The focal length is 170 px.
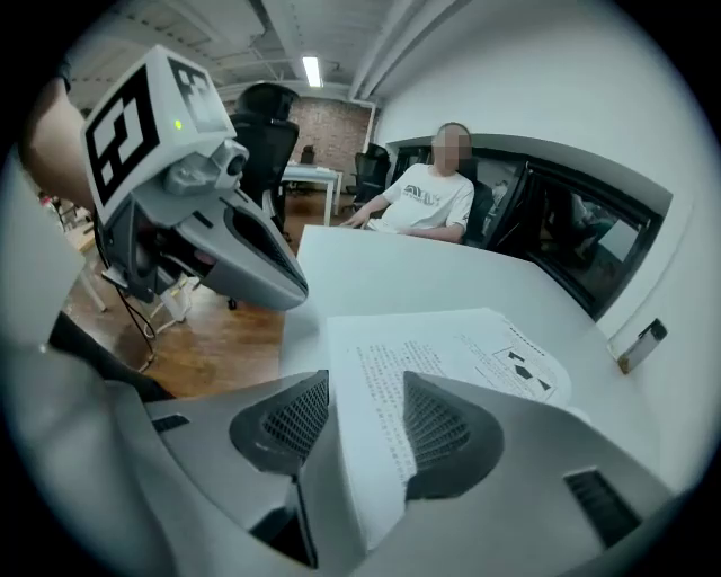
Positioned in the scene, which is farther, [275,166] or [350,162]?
[350,162]

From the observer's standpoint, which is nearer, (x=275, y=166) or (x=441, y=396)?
(x=441, y=396)

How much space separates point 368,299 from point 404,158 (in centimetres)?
328.3

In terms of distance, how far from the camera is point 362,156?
151.2cm

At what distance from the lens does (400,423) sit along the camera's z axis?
3.91 inches

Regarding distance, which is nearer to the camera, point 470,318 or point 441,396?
point 441,396

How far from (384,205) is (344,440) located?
3.848ft

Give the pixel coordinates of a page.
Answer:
[376,450]

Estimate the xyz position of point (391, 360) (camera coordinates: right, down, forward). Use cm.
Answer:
(2.4, 6.2, 14.2)

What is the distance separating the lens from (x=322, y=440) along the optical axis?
3.54 inches

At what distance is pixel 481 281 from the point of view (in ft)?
1.029

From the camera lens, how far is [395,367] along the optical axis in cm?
13.5

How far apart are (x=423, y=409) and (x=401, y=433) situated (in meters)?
0.030

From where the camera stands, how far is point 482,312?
0.743ft

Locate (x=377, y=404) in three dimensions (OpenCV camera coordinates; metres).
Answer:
(0.010, 0.082, 0.109)

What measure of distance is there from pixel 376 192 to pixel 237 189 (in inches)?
64.72

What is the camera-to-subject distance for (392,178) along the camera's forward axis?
285.6 centimetres

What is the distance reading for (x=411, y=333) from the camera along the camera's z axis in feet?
0.569
